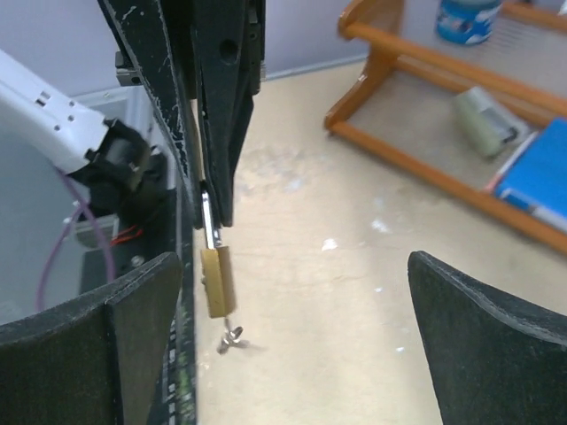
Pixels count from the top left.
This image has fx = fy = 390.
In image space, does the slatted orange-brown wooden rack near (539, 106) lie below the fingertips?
no
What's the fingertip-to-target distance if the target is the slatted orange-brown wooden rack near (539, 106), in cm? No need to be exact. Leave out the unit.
35
